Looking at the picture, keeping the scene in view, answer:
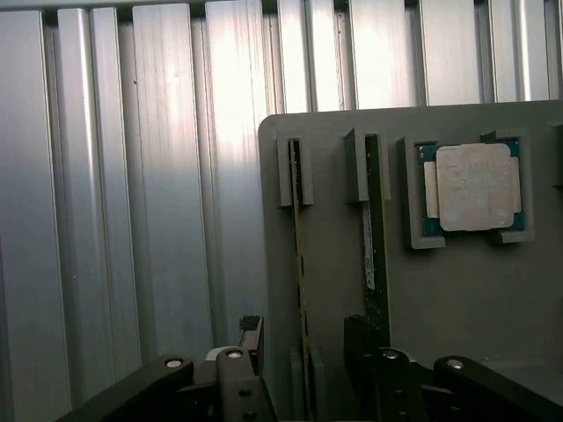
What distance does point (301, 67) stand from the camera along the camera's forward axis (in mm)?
191

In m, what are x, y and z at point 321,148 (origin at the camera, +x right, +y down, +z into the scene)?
(0.022, -0.035, 0.183)

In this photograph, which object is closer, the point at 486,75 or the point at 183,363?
the point at 183,363

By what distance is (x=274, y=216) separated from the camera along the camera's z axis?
0.184 m

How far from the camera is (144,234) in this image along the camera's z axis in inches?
7.41

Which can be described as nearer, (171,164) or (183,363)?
(183,363)

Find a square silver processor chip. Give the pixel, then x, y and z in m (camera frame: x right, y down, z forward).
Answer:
(475, 185), at (0.097, -0.015, 0.171)

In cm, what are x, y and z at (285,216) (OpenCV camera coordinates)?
(0.3, 0.1, 18.3)

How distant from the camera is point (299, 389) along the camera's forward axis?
168mm

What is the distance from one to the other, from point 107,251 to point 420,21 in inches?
8.46

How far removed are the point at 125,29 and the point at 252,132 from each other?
9.3 cm

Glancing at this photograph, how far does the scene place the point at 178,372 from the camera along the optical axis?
3.61 inches

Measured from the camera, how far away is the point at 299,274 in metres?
0.162

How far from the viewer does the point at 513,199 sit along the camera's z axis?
0.566ft

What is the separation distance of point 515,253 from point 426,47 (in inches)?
4.85

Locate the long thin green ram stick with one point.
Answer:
(300, 264)

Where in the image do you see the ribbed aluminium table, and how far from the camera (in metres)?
(167, 176), 0.189 metres

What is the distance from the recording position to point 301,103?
19.0 cm

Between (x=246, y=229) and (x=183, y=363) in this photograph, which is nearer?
(x=183, y=363)

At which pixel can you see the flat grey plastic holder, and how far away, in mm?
(457,299), 184 mm

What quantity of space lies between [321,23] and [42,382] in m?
0.250
